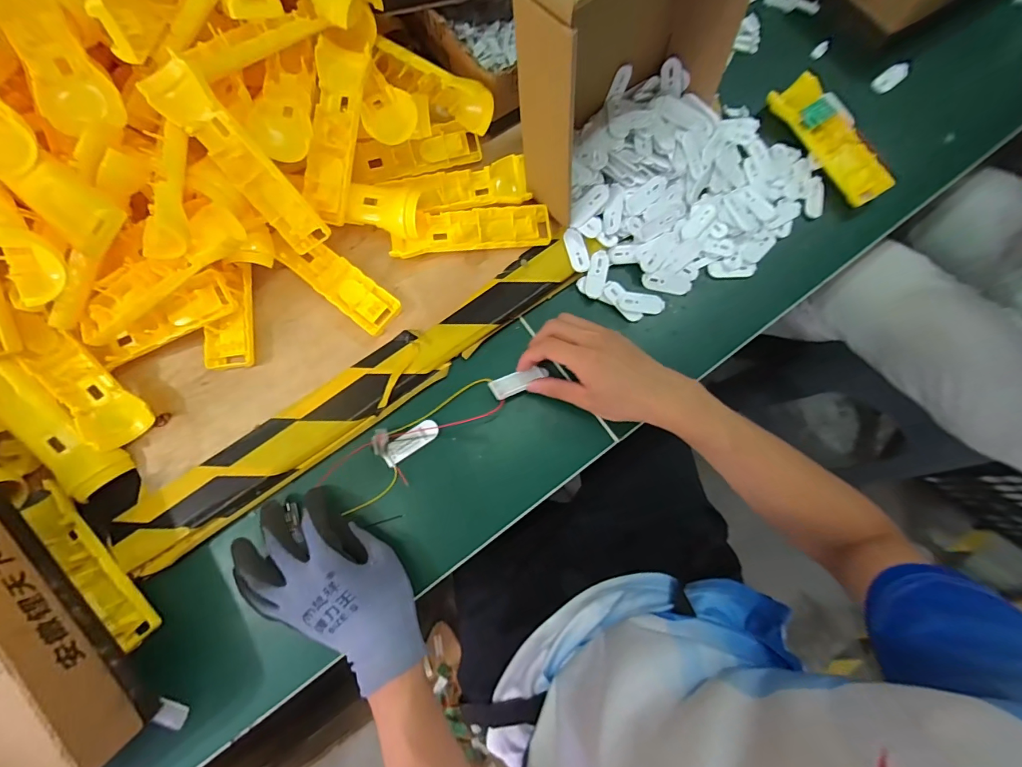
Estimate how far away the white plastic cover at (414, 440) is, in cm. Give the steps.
Opposite edges: (384, 460), (437, 423)
Physical size ≈ 6.1 cm
Size in the image = √((437 - 384)² + (460 - 423)²) = 65 px
Focal length ≈ 430 px
Distance = focal length × physical size / size in the image = 430 × 6.1 / 65 = 40.4 cm
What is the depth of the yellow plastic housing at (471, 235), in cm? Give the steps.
Opposite edges: (391, 239), (551, 224)
Physical size ≈ 16.3 cm
Size in the image = √((551 - 391)² + (239 - 224)²) = 161 px
Distance = focal length × physical size / size in the image = 430 × 16.3 / 161 = 43.5 cm
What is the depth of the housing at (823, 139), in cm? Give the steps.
Opposite edges: (790, 85), (881, 194)
Physical size ≈ 15.3 cm
Size in the image = √((881 - 790)² + (194 - 85)²) = 142 px
Distance = focal length × physical size / size in the image = 430 × 15.3 / 142 = 46.3 cm
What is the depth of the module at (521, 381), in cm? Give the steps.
Opposite edges: (491, 392), (547, 372)
Physical size ≈ 5.8 cm
Size in the image = √((547 - 491)² + (392 - 372)²) = 59 px
Distance = focal length × physical size / size in the image = 430 × 5.8 / 59 = 42.3 cm
